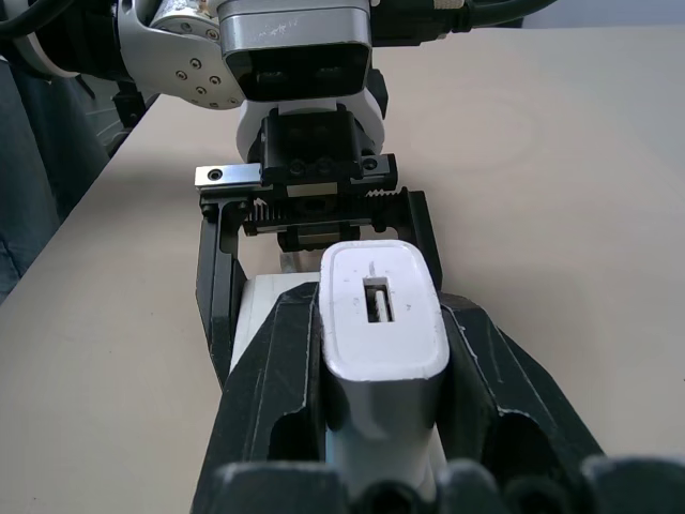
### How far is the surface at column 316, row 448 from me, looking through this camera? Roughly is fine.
62 mm.

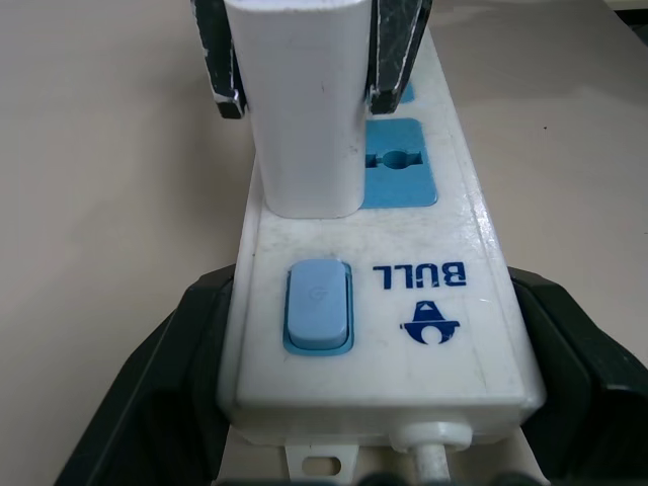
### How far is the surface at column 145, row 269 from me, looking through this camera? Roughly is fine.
122 mm.

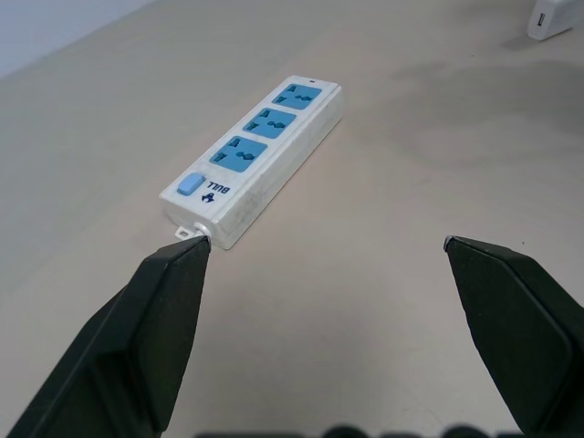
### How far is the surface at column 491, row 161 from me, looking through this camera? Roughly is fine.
269 mm.

